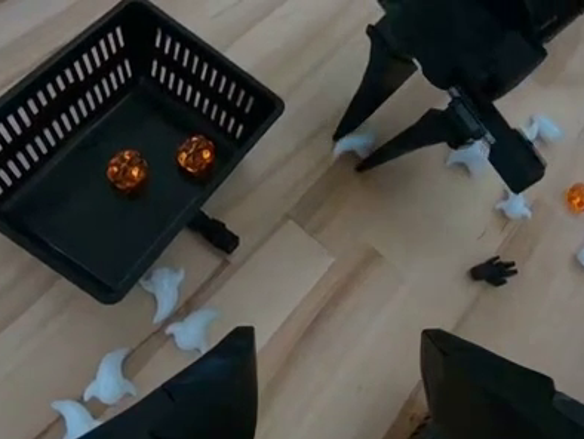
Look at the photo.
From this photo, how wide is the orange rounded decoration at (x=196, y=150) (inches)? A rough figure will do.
about 1 inch
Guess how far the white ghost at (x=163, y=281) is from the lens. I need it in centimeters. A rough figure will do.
about 28 centimeters
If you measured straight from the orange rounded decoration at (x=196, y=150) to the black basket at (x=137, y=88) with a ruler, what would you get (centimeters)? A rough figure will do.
about 6 centimeters
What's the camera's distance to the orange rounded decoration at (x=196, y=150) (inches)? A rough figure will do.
about 12 inches
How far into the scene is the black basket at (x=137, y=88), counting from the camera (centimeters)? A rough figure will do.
about 32 centimeters
